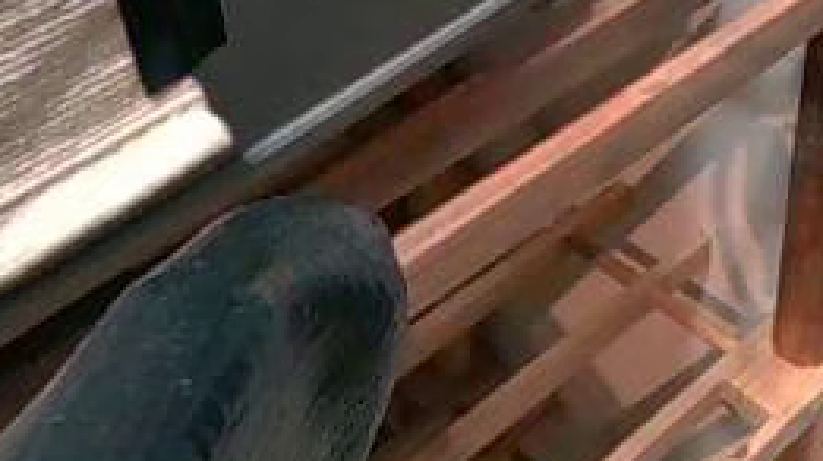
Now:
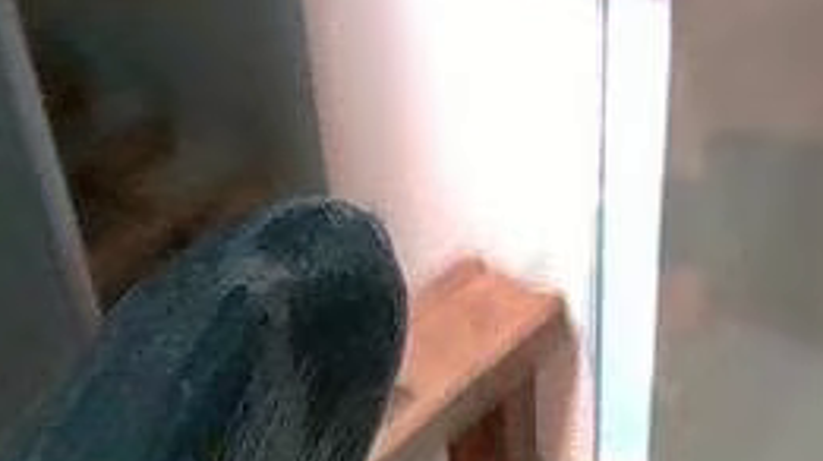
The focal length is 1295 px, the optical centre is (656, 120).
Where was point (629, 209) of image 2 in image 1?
out of view
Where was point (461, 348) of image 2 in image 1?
out of view
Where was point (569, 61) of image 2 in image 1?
out of view
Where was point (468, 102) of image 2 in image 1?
out of view
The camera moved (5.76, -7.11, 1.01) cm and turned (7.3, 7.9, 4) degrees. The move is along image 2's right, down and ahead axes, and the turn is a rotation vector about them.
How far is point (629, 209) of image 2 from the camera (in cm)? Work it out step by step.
Match in image 1: out of view, so can't triangulate
Depth by eye ~ 36.5 cm
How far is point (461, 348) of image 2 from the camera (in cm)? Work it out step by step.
Match in image 1: out of view, so can't triangulate
Depth by eye ~ 36.5 cm
